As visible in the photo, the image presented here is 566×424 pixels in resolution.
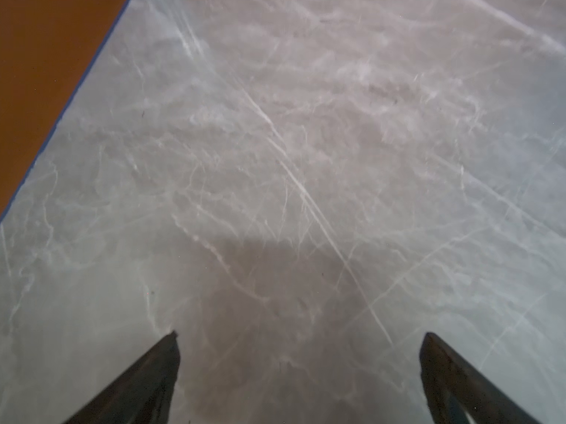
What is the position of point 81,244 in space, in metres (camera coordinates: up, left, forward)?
(-0.020, 0.130, 0.173)

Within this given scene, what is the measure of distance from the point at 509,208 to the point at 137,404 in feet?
0.604

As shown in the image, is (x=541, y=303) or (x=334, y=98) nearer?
(x=541, y=303)

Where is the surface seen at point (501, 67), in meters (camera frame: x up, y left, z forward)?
(0.097, -0.156, 0.164)

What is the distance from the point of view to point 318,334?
128mm

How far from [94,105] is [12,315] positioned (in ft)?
0.506

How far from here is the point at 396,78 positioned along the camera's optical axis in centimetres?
17.6

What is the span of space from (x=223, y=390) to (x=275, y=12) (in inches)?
10.78

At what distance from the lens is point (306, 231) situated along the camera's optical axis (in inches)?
5.84

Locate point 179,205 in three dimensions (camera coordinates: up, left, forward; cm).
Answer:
(0.4, 6.8, 17.1)

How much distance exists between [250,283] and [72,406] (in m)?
0.107

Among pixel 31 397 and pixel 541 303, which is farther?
pixel 31 397

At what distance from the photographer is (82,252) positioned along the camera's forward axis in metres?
0.171

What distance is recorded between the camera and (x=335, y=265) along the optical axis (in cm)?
13.8

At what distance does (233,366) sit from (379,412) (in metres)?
0.073

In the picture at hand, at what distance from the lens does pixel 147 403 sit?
0.264 ft

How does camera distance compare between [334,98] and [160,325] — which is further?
[334,98]

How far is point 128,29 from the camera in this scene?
0.253 metres

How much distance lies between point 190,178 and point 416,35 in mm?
202

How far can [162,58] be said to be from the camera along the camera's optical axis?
228 mm

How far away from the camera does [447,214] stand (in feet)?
0.445
